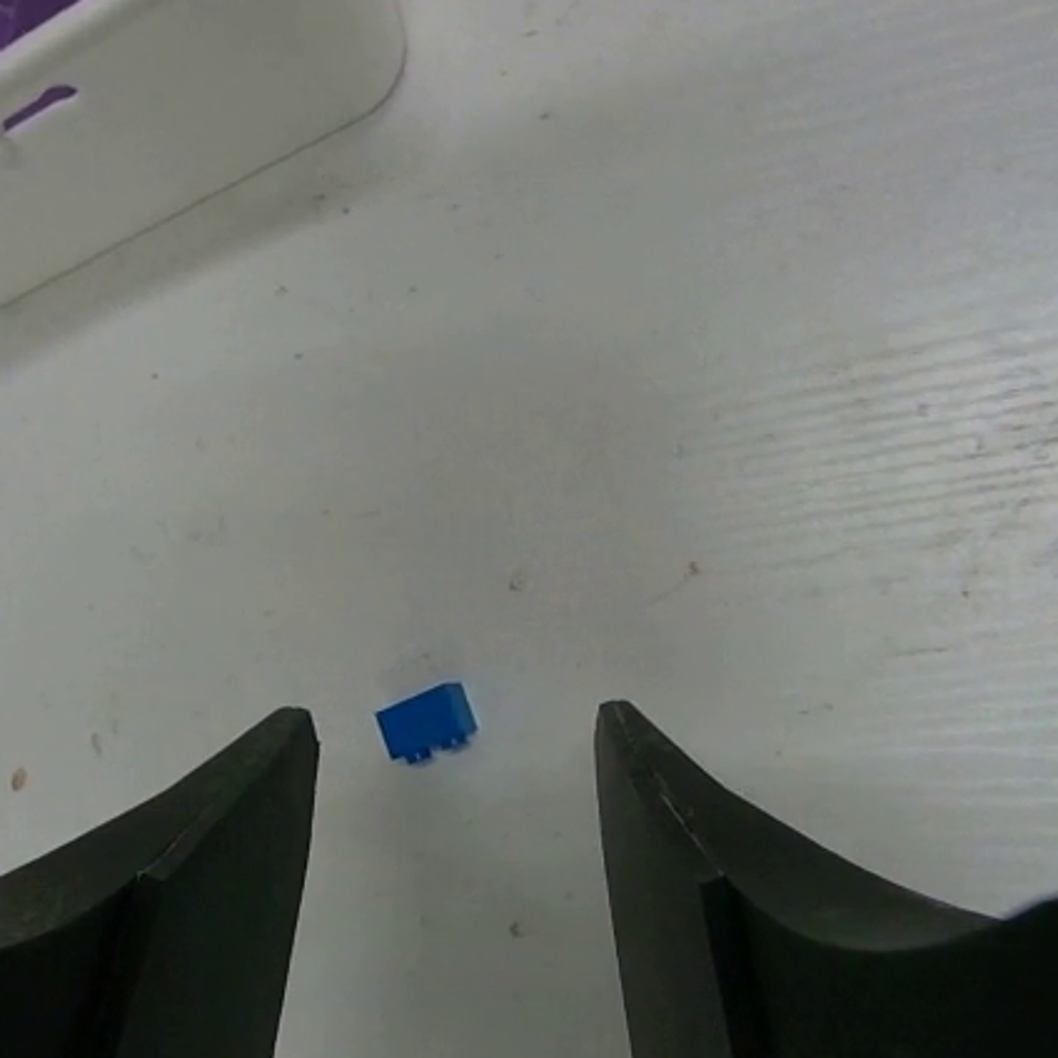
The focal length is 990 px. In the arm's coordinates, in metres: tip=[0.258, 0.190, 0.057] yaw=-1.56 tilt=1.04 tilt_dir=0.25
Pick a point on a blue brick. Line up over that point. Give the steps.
Blue brick: at (430, 722)
Spot straight below the gripper: (534, 723)
Gap right in the image ≈ -0.018 m
Gap up in the image ≈ 0.001 m
Image right, in the arm's axes = (cos(yaw), sin(yaw)) = (cos(-1.56), sin(-1.56)) = (0.011, -1.000)
Image up, in the arm's axes = (-sin(yaw), cos(yaw)) = (1.000, 0.011)
Move = gap right * image right + gap up * image up = -0.018 * (0.011, -1.000) + 0.001 * (1.000, 0.011) = (0.001, 0.018) m
Target = tip + move = (0.258, 0.190) + (0.001, 0.018) = (0.259, 0.208) m
Length of the move = sqrt(0.001^2 + 0.018^2) = 0.018 m
Lined up already (within 0.02 m)? 0.018 < 0.02, so yes
